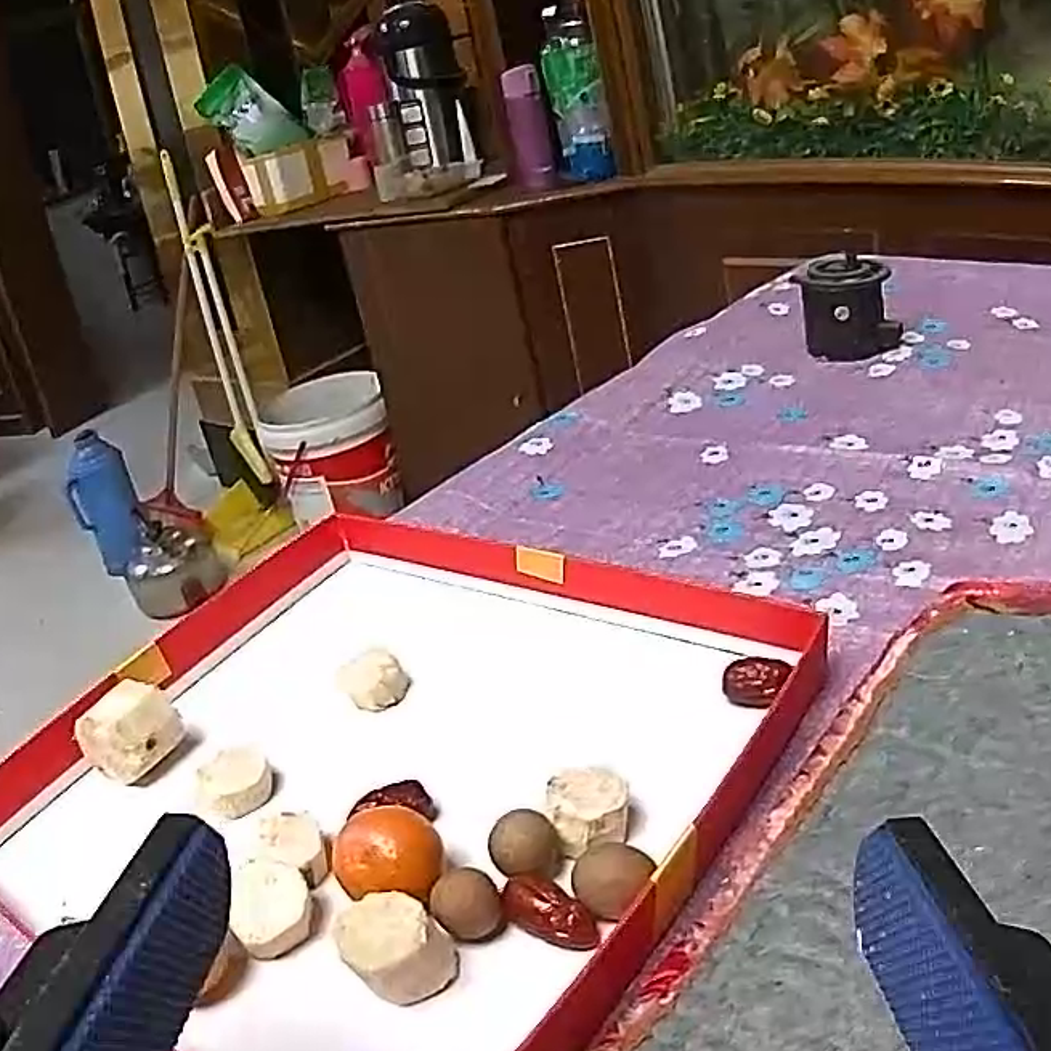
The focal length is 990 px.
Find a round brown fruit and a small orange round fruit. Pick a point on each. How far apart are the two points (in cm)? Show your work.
Round brown fruit: pixel (612, 876), depth ≈ 27.9 cm
Small orange round fruit: pixel (381, 854), depth ≈ 28.4 cm
Difference across the image ≈ 6.9 cm
Depth difference = 28.4 − 27.9 = 0.5 cm
Straight-line distance = √(difference across the image² + depth difference²) = √(6.9² + 0.5²) = 6.9 cm
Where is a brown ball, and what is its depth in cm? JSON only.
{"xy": [470, 905], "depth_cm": 27.8}
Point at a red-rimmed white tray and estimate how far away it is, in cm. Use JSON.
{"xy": [541, 660], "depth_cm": 40.7}
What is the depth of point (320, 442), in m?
2.062
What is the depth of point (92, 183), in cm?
449.4
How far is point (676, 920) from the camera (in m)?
0.283
